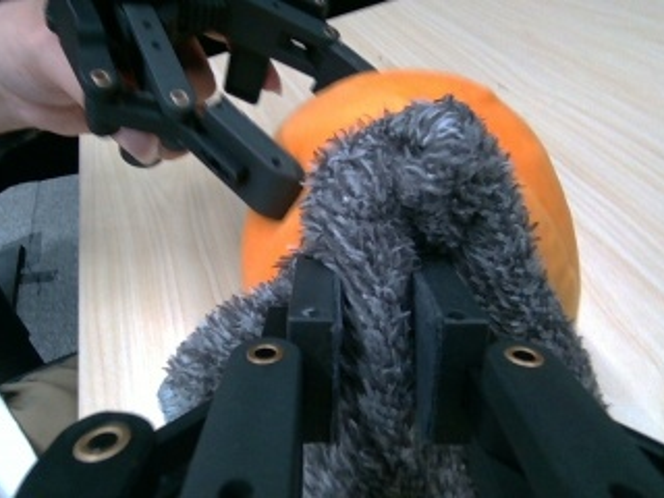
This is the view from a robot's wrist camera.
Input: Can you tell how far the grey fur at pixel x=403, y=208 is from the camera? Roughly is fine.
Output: 0.09 meters
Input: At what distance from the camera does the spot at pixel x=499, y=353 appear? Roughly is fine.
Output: 0.07 meters
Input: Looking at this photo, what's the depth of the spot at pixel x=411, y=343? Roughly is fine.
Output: 0.08 meters
